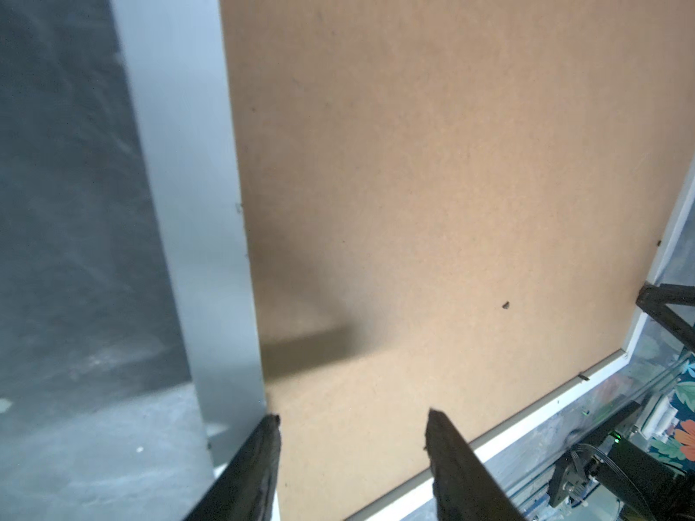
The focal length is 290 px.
Of the pair the point at (459, 48) and the point at (628, 247), the one farther out is the point at (628, 247).
A string stretched from the point at (459, 48) to the point at (449, 295) would measure 0.08m.
Of the point at (150, 344) and the point at (449, 295), the one sitting further away is the point at (449, 295).
Of the point at (656, 394) and the point at (55, 295), the camera is closer to the point at (55, 295).
The point at (99, 77) sits 0.07m from the camera.
In the real scene, the point at (656, 394) and the point at (628, 247) are separated by 0.46m, point to point.
